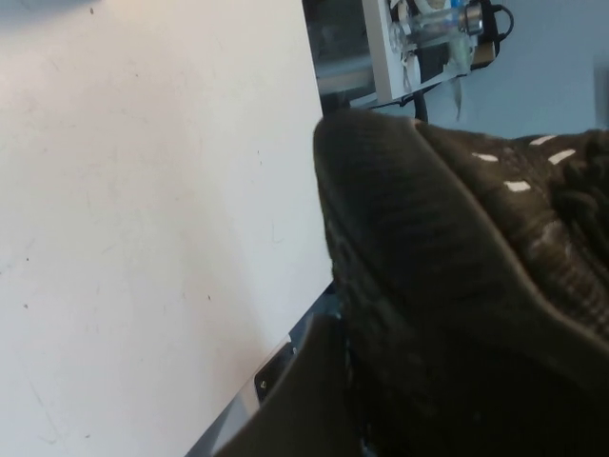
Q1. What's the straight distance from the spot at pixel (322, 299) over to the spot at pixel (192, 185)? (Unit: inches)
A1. Approximately 11.4 inches

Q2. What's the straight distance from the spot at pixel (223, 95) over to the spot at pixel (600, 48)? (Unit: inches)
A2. Approximately 75.7 inches

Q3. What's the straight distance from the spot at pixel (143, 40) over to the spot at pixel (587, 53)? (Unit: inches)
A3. Approximately 79.1 inches

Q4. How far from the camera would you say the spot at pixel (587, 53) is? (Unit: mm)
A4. Approximately 2020 millimetres

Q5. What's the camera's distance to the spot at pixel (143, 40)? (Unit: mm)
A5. Approximately 422 millimetres

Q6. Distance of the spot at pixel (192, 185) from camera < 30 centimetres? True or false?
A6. False

